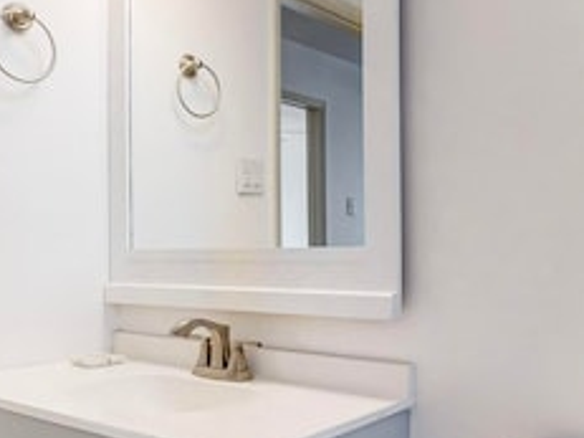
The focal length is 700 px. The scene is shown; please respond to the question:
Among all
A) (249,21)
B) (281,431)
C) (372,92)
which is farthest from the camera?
(249,21)

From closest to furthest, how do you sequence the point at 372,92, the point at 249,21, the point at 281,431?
the point at 281,431 → the point at 372,92 → the point at 249,21

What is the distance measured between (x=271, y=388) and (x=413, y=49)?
73 centimetres

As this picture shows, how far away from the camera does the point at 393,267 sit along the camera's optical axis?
135 cm

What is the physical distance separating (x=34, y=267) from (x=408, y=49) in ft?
3.14

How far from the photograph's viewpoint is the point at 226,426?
1.12 metres

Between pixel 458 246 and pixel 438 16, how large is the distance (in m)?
0.43

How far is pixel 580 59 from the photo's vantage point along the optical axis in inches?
47.6

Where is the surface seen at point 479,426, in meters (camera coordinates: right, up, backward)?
(0.32, -0.37, -1.27)

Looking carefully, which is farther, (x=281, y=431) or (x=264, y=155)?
(x=264, y=155)

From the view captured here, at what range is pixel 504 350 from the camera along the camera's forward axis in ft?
4.12

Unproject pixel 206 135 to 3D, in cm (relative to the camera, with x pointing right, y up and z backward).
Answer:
(-22, 20, -171)

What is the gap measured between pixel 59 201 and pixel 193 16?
1.84ft

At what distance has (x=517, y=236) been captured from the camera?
1.25 metres

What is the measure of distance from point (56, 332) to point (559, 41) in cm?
123

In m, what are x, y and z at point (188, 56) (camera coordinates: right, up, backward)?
(-0.27, 0.40, -1.74)

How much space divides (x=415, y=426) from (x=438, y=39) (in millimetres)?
719

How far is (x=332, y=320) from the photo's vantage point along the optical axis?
1.45 m

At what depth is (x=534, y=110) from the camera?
4.08ft

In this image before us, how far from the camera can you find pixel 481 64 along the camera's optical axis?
1.30m

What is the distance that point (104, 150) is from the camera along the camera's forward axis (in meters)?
1.78
